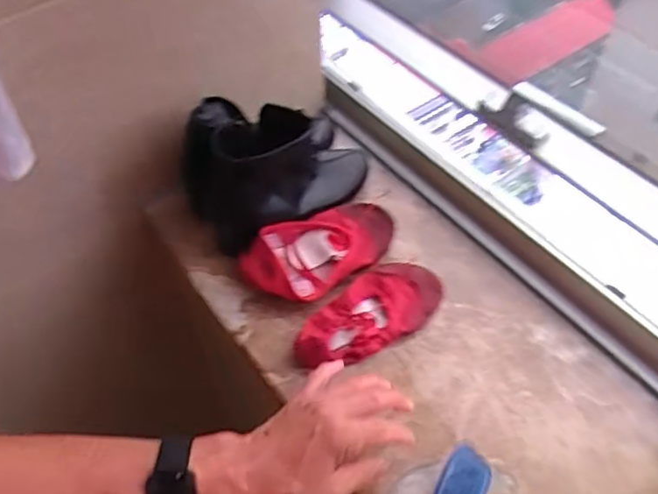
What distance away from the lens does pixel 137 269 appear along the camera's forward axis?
678mm

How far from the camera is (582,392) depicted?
22.55 inches

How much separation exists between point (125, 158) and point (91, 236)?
104 mm

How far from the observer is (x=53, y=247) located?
2.065ft

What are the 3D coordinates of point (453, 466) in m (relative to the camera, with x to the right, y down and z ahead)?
(0.102, 0.180, 0.507)

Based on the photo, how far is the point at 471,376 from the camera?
0.58 metres

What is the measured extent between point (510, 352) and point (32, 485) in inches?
16.66

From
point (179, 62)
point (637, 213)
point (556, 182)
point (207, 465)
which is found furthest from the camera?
point (637, 213)

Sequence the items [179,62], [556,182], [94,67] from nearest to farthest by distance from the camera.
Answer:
[94,67] < [179,62] < [556,182]

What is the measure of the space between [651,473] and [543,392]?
10.2cm

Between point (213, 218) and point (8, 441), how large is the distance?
0.931ft

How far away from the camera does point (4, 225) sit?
0.58 metres

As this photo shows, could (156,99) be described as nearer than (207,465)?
No

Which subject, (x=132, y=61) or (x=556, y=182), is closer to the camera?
(x=132, y=61)

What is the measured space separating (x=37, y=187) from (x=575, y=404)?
539 mm

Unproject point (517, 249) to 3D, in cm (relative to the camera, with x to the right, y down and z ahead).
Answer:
(19.5, 0.2, 64.5)

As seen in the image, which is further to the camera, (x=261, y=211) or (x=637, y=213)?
(x=637, y=213)

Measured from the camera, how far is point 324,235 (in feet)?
2.08

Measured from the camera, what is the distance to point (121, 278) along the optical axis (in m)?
0.68

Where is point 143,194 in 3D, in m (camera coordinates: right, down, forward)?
(-0.194, -0.055, 0.630)

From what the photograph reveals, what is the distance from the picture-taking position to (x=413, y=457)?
0.54 meters

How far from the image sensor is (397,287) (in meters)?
0.62

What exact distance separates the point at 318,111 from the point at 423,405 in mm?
364
